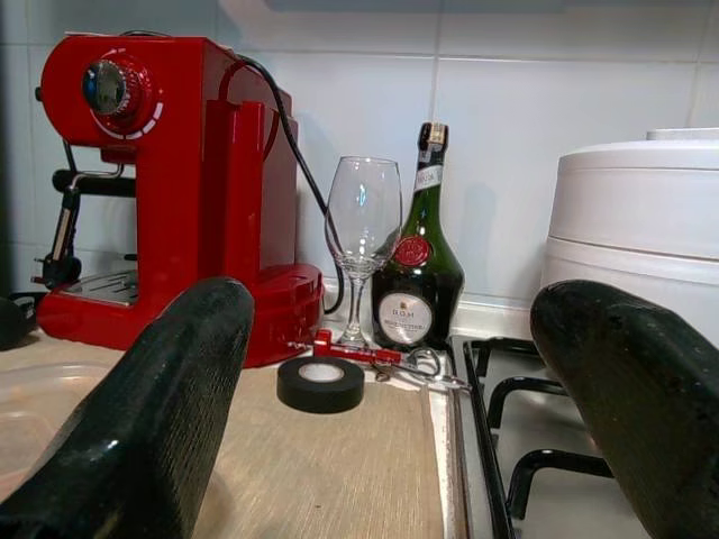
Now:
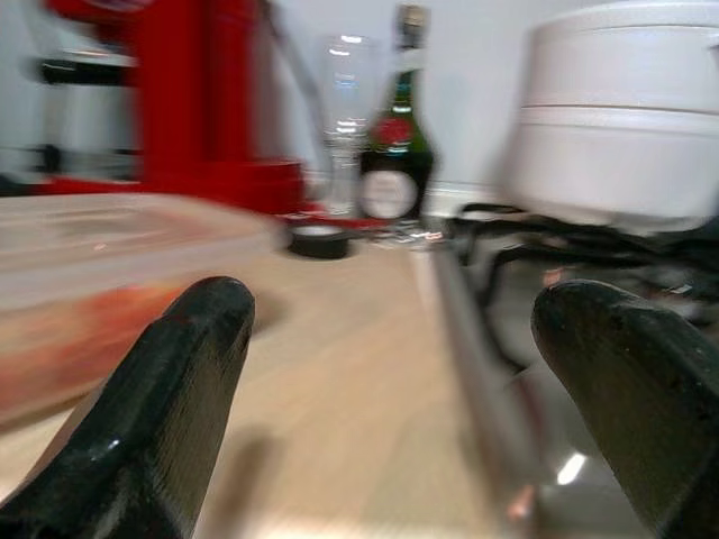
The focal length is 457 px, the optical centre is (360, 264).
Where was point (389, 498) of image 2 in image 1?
out of view
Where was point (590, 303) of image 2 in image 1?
on the gripper
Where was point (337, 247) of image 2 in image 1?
[341, 400]
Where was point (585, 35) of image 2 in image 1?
[624, 172]
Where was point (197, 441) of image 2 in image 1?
on the gripper
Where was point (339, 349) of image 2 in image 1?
out of view
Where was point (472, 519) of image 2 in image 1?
out of view
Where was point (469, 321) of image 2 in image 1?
out of view
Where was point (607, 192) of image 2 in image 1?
hidden
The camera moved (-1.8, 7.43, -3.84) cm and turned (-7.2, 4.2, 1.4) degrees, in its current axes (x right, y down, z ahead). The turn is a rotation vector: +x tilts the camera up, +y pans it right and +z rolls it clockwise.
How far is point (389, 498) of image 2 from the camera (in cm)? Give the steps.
Match in image 1: out of view, so can't triangulate
Depth by eye ~ 13.5 cm
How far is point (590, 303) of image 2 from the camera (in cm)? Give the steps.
Match in image 1: it moves with the camera, so can't triangulate
Depth by eye ~ 8.3 cm
